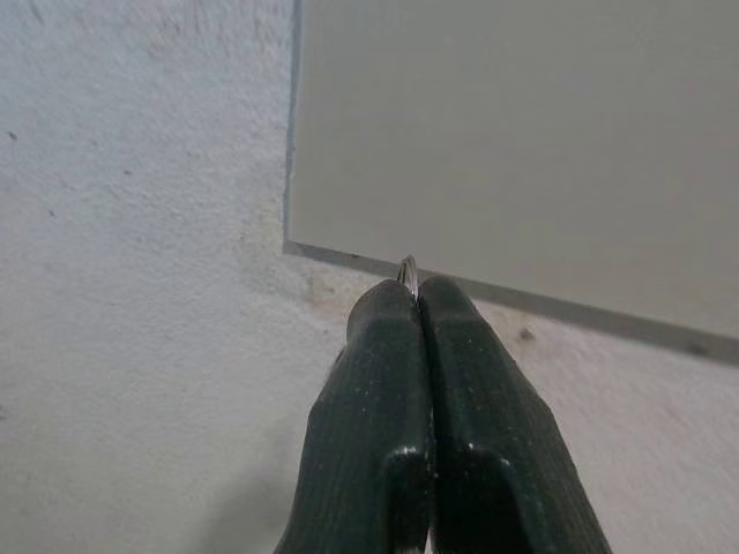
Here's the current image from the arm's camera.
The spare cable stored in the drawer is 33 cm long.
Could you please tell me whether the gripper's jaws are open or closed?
The gripper's jaws are closed, or very nearly so.
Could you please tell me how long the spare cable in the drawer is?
The spare cable in the drawer is 33 cm long.
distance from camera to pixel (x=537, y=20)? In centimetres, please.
Looks like 11.4 centimeters.
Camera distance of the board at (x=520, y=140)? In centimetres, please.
12.7 centimeters or so.
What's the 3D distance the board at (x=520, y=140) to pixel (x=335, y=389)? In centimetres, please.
Roughly 9.3 centimeters.
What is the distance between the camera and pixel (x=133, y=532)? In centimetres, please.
29.4 centimeters.
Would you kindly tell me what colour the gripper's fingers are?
The gripper's fingers are a dark, blackish colour.
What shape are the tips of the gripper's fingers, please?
The tips of the gripper's fingers are rounded.
